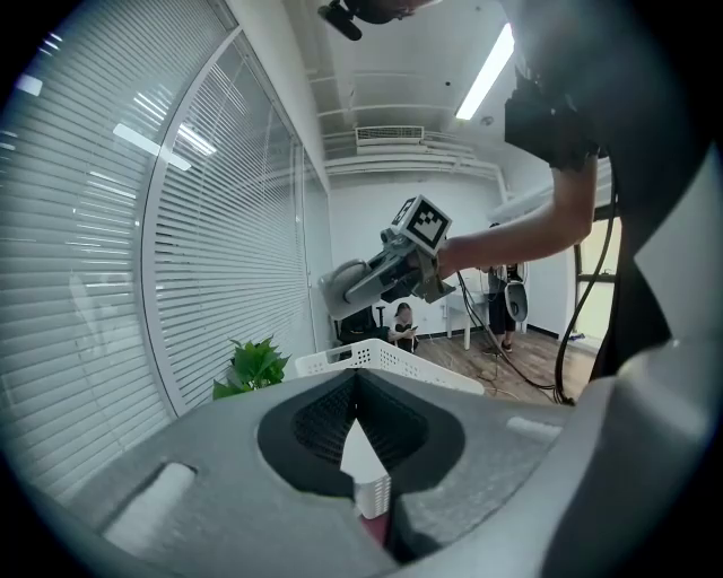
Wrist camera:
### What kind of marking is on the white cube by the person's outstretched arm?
It has black-and-white square patterns like a fiducial marker.

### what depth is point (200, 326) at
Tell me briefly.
38 centimeters or so.

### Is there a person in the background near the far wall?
Yes, there is a person low down in the background near the far wall.

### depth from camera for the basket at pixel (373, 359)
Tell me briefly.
Close to 51 centimeters.

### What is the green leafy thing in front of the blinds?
A plant

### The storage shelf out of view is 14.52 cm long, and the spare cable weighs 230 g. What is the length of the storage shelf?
The storage shelf is 14.52 cm long.

